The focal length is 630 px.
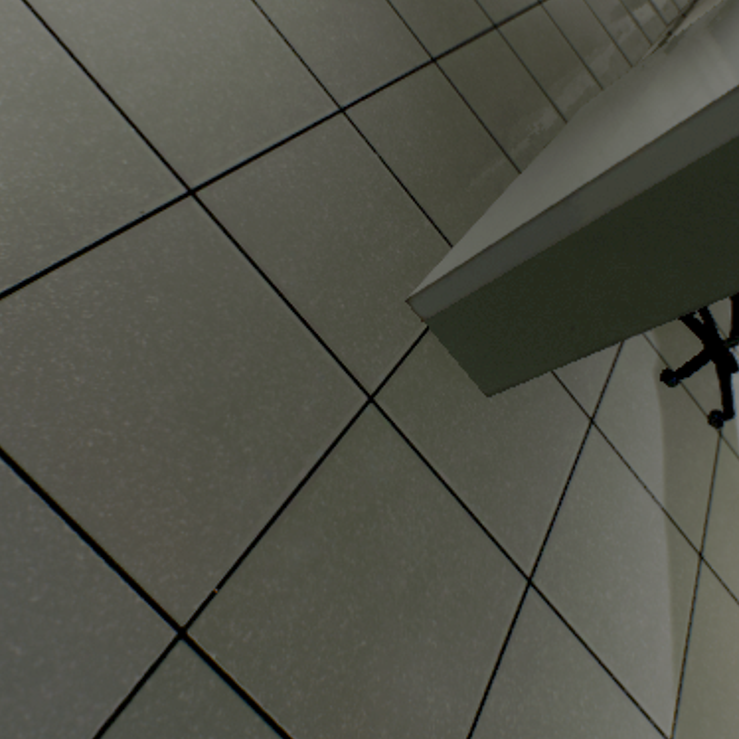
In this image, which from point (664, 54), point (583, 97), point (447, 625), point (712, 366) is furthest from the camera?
point (583, 97)

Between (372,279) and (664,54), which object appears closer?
(372,279)

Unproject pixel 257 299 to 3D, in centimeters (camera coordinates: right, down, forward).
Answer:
(-20, -13, 115)

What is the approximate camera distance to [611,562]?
1484 millimetres

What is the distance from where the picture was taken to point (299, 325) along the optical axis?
1.18 metres

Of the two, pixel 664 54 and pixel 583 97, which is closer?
pixel 664 54

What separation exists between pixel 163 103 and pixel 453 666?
1134 millimetres

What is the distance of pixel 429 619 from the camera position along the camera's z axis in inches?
45.0

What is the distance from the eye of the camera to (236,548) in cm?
98

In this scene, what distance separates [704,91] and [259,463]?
917mm

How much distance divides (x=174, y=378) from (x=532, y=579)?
2.68 ft

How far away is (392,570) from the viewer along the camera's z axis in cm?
113

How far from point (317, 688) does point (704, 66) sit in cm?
126

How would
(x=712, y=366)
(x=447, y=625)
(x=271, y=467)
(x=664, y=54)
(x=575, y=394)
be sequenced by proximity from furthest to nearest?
(x=712, y=366) → (x=664, y=54) → (x=575, y=394) → (x=447, y=625) → (x=271, y=467)

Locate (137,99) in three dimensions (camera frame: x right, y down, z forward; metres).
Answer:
(-0.42, -0.49, 1.13)

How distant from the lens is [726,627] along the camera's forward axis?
5.49 feet

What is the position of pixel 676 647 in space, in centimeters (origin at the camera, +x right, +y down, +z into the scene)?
(73, 65, 152)

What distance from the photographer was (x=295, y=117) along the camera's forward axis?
1.35 m

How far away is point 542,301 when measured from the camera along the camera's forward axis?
1.19 metres

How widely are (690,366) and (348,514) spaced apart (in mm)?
1295

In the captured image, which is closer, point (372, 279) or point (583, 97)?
point (372, 279)

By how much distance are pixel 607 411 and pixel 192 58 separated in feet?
4.32

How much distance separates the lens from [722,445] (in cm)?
201
